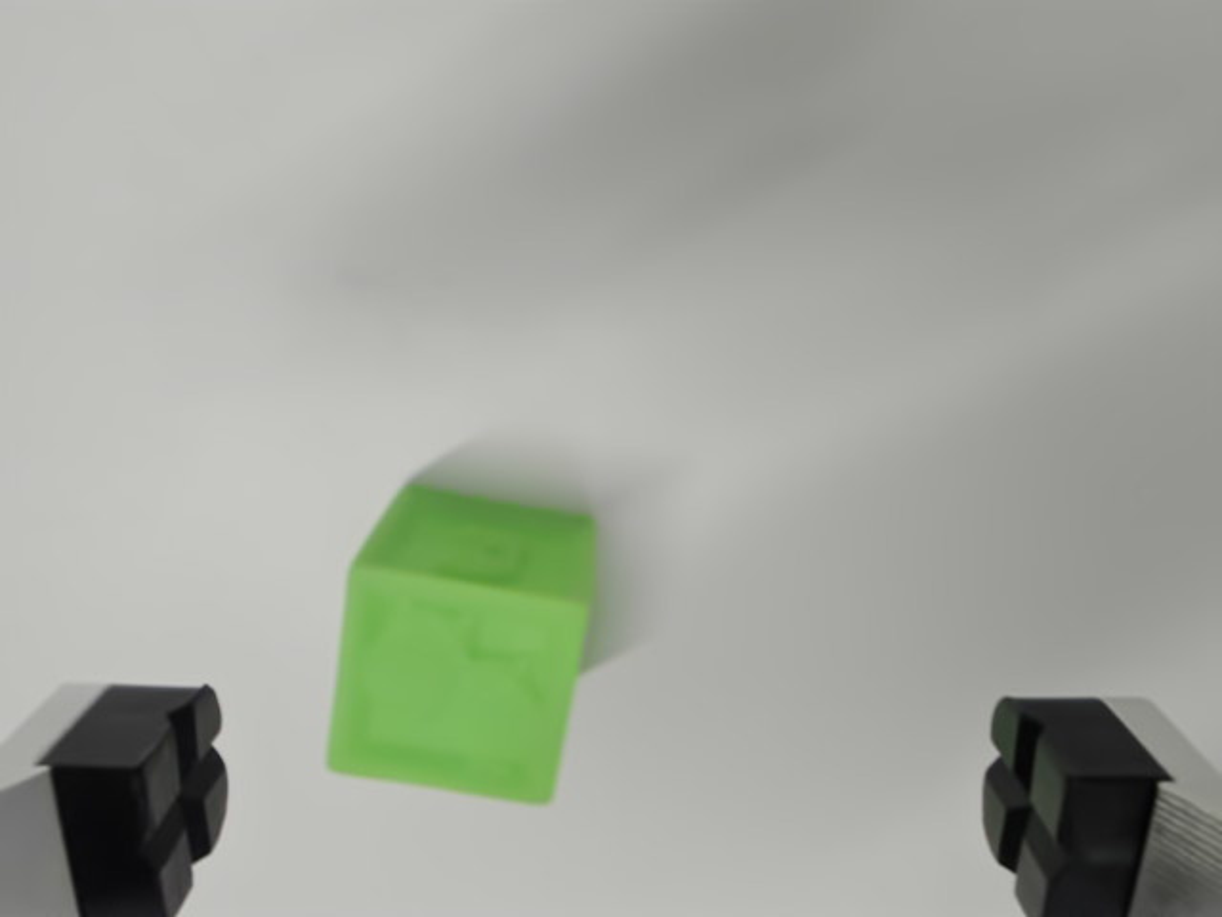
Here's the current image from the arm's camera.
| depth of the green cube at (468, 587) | 22 centimetres. |
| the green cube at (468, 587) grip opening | 5 centimetres. |
